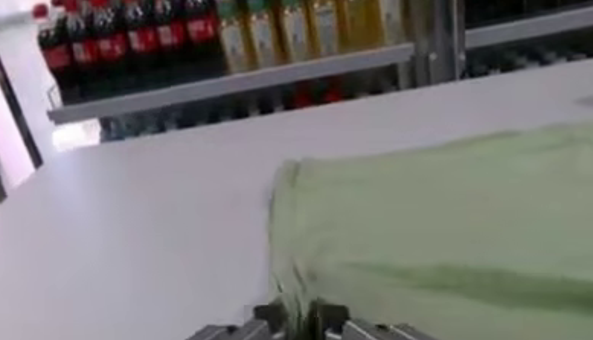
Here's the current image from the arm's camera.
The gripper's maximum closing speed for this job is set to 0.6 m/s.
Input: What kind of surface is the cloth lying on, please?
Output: A smooth white tabletop
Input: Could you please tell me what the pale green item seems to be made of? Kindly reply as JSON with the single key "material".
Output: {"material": "fabric"}
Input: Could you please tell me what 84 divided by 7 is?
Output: 84 divided by 7 is 12.
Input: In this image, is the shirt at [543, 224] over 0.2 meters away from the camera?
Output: Yes.
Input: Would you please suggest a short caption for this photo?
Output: Gripper over green cloth, drinks behind
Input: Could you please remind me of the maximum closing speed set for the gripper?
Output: 0.6 m/s
